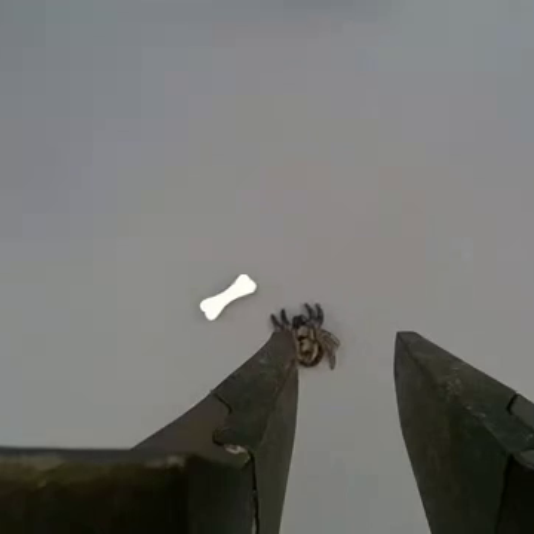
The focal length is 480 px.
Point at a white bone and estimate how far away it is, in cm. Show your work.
Pixel: (242, 288)
Edge pixels: (204, 312), (251, 280)
Size in the image = sqrt((251 - 204)**2 + (312 - 280)**2) = 57 px
Real size ~ 2.4 cm
Distance = focal length * real size / size in the image = 480 * 2.4 / 57 = 20.2 cm
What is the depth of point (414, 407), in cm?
8.9
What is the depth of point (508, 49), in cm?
26.8
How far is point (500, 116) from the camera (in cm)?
25.3
